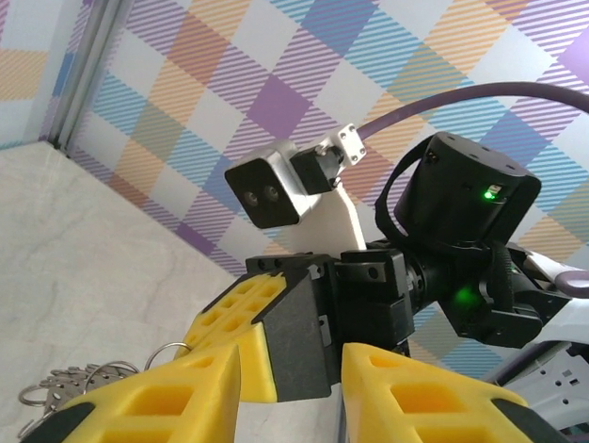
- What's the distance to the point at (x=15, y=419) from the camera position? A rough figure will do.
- about 349 millimetres
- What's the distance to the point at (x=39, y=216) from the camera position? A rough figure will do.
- about 547 millimetres
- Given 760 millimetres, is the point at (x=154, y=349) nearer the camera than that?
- yes
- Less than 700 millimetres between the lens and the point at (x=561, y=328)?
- yes
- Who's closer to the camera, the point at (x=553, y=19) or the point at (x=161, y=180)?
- the point at (x=553, y=19)
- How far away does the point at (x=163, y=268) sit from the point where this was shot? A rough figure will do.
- about 617 millimetres
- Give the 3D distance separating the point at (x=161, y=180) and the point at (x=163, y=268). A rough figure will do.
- about 216 millimetres
